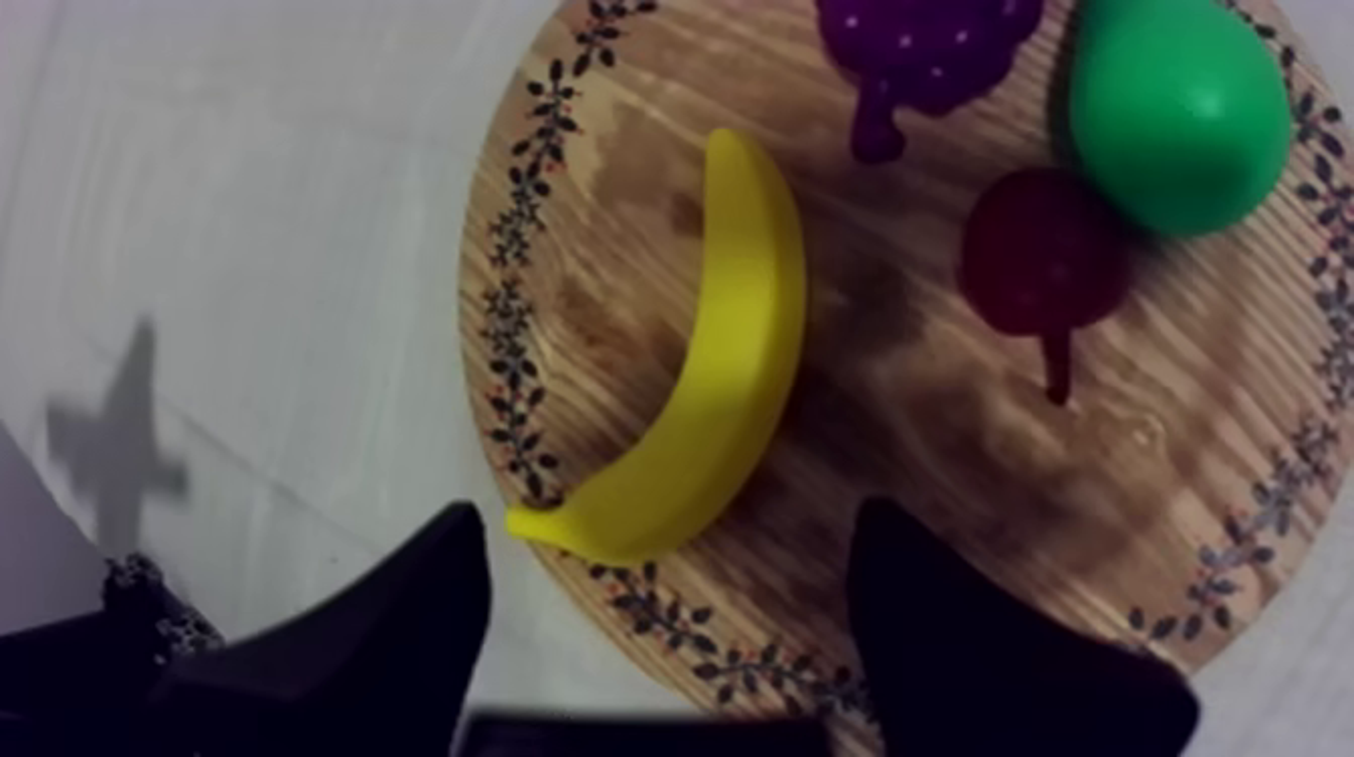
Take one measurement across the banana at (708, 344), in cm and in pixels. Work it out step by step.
True span ≈ 12.8 cm
Endpoints: (592, 562), (790, 193)
Span in the image = sqrt((790 - 592)^2 + (562 - 193)^2) = 419 px
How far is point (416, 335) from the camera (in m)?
0.296
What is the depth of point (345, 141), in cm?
30.9
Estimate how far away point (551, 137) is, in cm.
26.6
